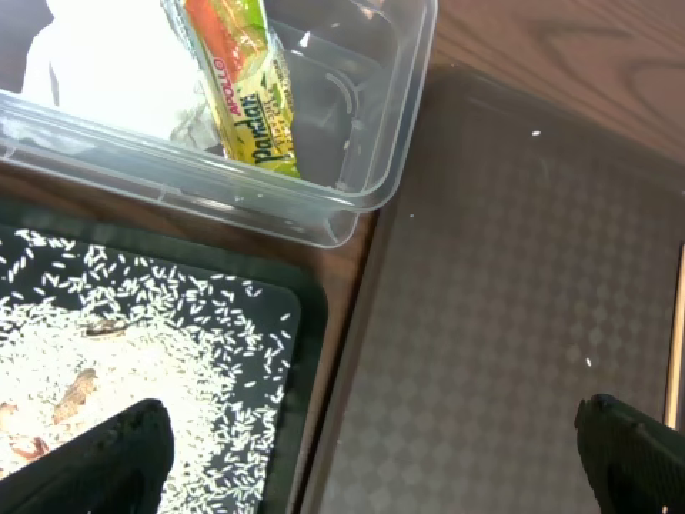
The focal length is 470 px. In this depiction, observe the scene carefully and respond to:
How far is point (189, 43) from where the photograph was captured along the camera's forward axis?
262 millimetres

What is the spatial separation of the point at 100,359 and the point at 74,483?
8.92 inches

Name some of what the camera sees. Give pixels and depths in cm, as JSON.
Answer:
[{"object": "snack wrapper", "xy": [240, 79], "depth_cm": 27.4}]

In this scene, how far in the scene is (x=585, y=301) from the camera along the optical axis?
348 mm

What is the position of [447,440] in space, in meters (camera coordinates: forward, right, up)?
(0.309, 0.071, -0.124)

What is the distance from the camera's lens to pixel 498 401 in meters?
0.321

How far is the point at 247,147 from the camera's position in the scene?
28.8 cm

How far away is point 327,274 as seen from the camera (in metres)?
0.307

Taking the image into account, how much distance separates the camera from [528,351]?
0.332 metres

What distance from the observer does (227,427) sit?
11.05 inches

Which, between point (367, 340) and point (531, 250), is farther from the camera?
point (531, 250)

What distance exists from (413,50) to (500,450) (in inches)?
10.45

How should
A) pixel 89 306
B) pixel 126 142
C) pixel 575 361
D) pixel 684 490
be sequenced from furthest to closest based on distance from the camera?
pixel 575 361, pixel 89 306, pixel 126 142, pixel 684 490

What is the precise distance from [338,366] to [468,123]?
0.662ft

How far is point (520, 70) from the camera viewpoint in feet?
1.195

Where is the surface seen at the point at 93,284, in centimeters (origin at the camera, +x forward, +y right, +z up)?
(27.5, -14.3, -1.6)

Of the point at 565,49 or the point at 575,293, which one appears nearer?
the point at 575,293

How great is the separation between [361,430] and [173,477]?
0.114 meters
